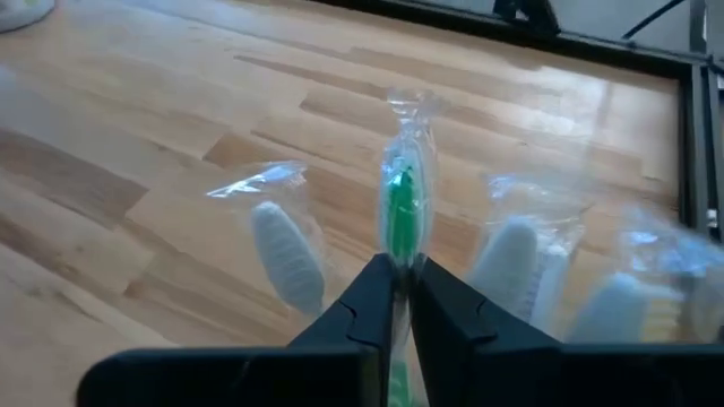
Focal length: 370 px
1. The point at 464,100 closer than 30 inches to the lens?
Yes.
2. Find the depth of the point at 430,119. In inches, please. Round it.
~13 inches.
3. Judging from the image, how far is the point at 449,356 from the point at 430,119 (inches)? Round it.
~11 inches.
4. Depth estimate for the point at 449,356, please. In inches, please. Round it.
~3 inches.
